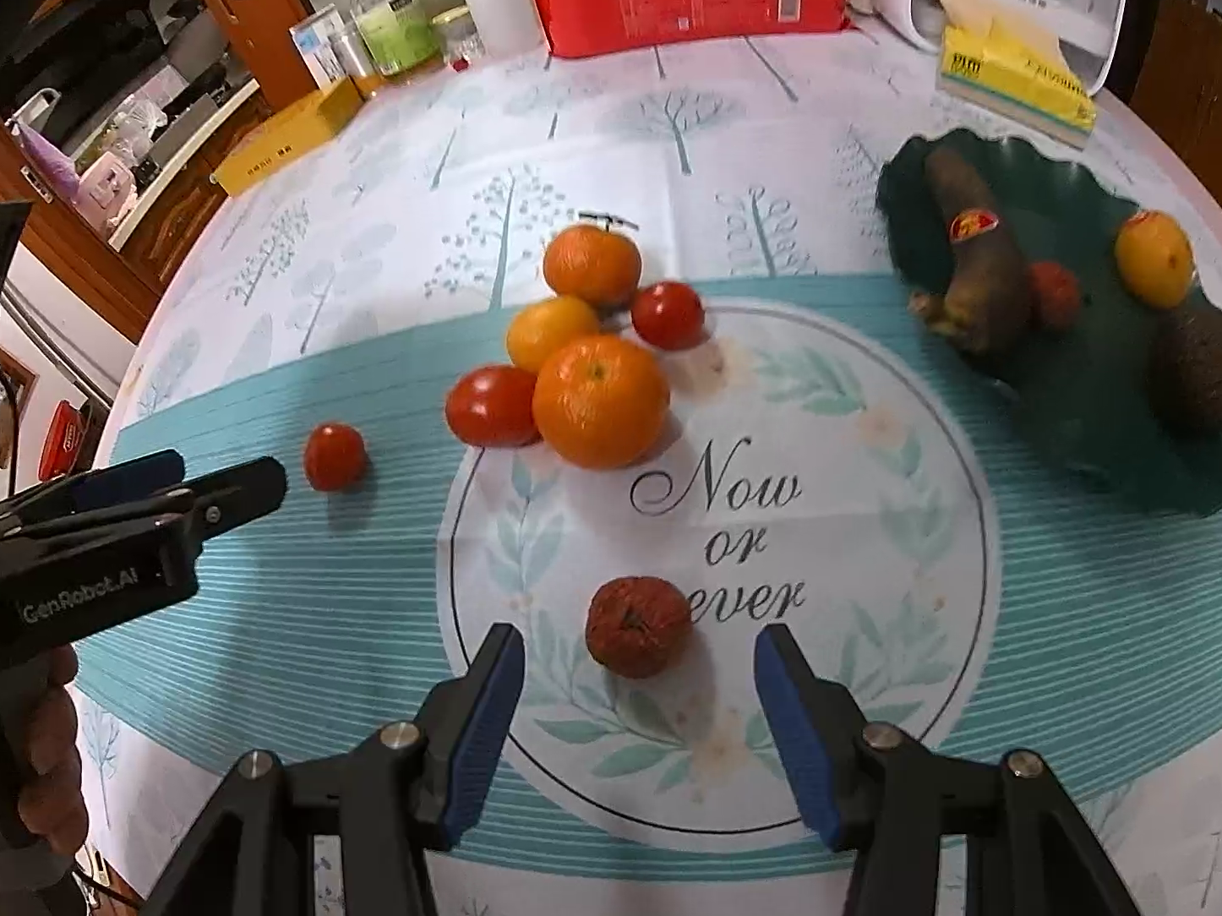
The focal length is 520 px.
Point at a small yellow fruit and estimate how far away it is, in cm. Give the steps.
Location: (549, 324)
Edge pixels: (509, 354), (586, 304)
Apparent size = √((586 − 509)² + (354 − 304)²) = 92 px
Actual size ≈ 3.4 cm
Depth = focal length × actual size / apparent size = 520 × 3.4 / 92 = 19.2 cm
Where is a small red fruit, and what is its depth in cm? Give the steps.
Location: (667, 313)
Edge pixels: (631, 316), (704, 316)
Apparent size = 704 − 631 = 73 px
Actual size ≈ 2.7 cm
Depth = focal length × actual size / apparent size = 520 × 2.7 / 73 = 19.2 cm
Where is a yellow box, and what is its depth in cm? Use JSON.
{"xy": [314, 117], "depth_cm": 34.3}
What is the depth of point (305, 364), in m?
0.235
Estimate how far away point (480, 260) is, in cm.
23.6
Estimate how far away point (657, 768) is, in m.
0.144
